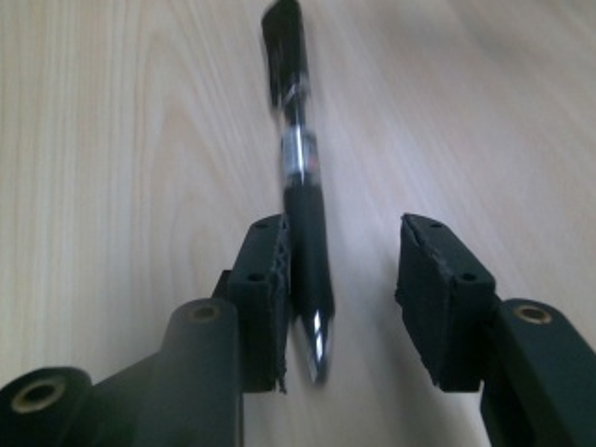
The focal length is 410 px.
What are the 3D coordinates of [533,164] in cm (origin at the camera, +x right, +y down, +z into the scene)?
(7.7, -1.9, 12.8)

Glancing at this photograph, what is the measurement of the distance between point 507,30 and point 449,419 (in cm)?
14.3

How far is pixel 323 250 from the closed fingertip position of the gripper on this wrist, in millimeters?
7

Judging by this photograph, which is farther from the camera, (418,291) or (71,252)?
(71,252)

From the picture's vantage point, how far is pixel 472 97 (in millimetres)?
142

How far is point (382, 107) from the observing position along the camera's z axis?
14.3cm

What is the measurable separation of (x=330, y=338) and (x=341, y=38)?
117 millimetres

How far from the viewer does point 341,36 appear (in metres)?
0.161

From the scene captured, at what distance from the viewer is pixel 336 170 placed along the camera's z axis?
0.439ft

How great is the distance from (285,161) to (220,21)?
0.081m

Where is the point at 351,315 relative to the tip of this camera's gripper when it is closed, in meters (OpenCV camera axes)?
(0.003, 0.019, 0.001)

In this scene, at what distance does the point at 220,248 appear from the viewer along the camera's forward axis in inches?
4.92

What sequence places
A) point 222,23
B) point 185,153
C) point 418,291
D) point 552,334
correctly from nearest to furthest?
1. point 552,334
2. point 418,291
3. point 185,153
4. point 222,23

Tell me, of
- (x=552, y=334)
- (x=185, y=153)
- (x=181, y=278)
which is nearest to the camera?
(x=552, y=334)

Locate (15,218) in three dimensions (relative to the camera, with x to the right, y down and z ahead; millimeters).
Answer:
(-93, -2, 136)

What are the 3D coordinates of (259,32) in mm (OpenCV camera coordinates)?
(-15, -78, 166)

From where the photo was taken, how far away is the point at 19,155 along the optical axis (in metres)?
0.148

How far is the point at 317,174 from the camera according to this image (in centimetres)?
13.0

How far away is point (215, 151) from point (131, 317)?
60mm

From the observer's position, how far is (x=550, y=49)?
5.87 inches

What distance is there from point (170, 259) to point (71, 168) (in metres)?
0.054

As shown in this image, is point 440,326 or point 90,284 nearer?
point 440,326

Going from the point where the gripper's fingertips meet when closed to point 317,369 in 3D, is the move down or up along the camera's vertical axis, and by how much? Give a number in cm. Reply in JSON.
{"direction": "down", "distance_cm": 3.2}

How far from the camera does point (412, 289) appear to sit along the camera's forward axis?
3.37 inches

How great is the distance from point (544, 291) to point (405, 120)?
0.070 meters

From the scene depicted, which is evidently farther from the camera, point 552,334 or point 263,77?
point 263,77

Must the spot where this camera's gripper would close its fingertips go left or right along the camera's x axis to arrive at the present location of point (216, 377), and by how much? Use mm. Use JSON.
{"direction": "left", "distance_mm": 23}
